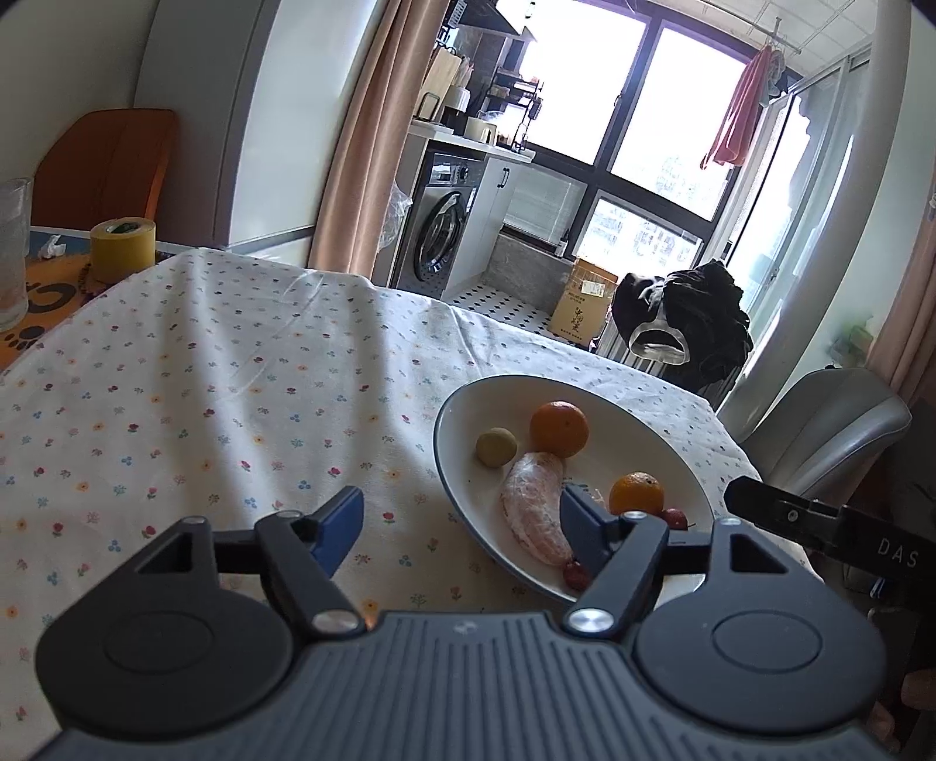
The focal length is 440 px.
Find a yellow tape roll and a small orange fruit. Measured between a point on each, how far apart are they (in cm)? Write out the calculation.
Yellow tape roll: pixel (121, 244), depth ≈ 31.9 cm
Small orange fruit: pixel (557, 424), depth ≈ 30.2 cm
Offset across the image ≈ 44.3 cm
Depth offset = 31.9 - 30.2 = 1.7 cm
Total distance = √(offset across the image² + depth offset²) = √(44.3² + 1.7²) = 44.3 cm
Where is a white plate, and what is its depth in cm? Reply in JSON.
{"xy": [622, 445], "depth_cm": 33.2}
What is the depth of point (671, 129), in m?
2.056
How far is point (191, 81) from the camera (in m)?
0.659
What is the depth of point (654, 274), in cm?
254.0
